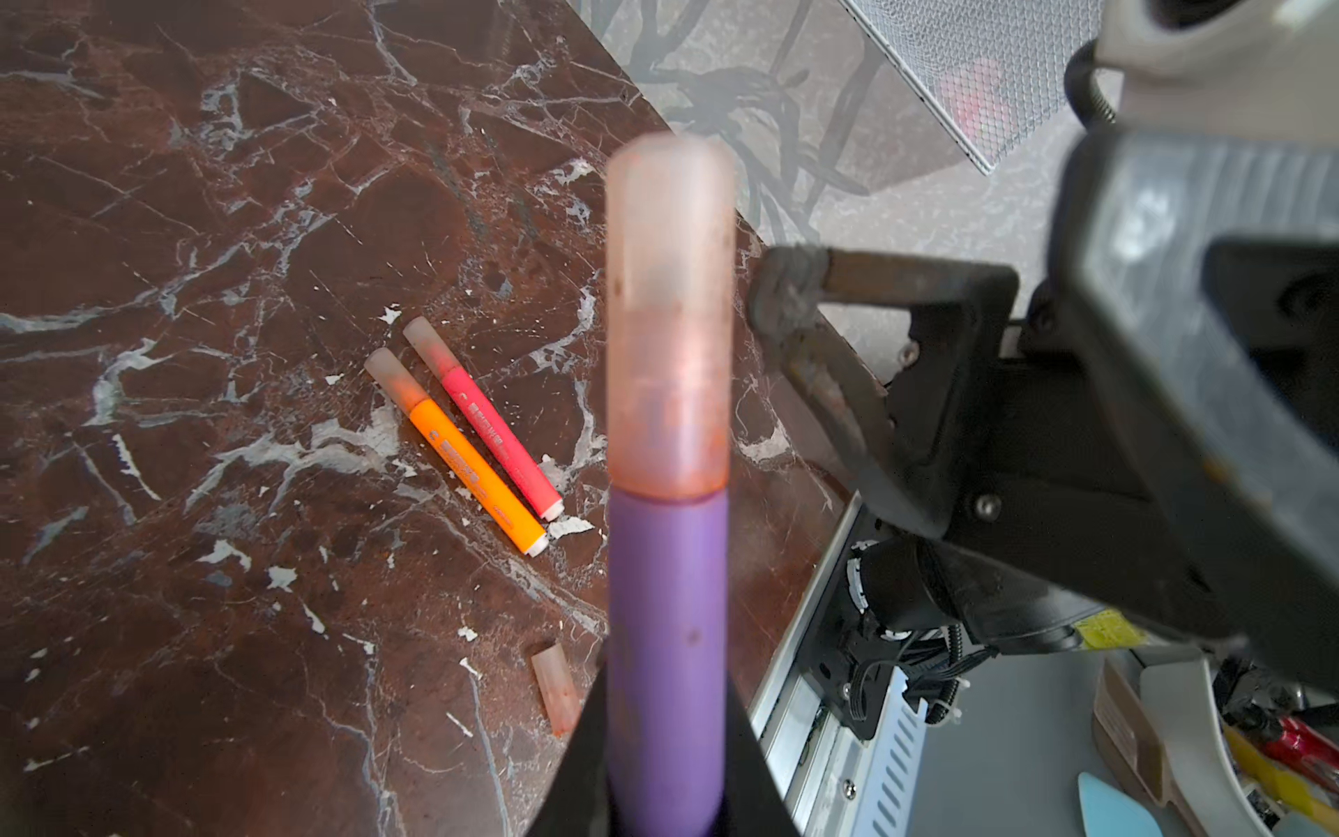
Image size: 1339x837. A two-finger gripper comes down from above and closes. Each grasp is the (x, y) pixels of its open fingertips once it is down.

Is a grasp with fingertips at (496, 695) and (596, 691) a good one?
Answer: Yes

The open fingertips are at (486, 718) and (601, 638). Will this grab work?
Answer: Yes

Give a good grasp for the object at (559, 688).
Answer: [[517, 704], [585, 665]]

